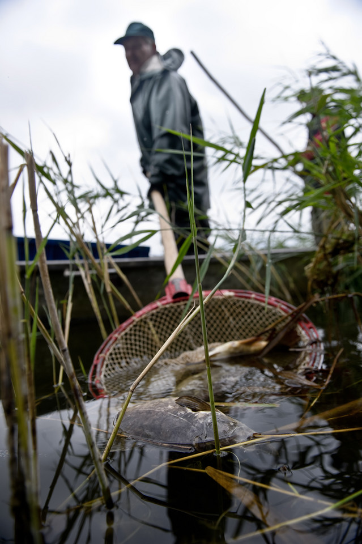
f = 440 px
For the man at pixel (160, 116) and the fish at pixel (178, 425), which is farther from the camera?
man
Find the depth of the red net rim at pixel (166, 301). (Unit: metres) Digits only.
1.39
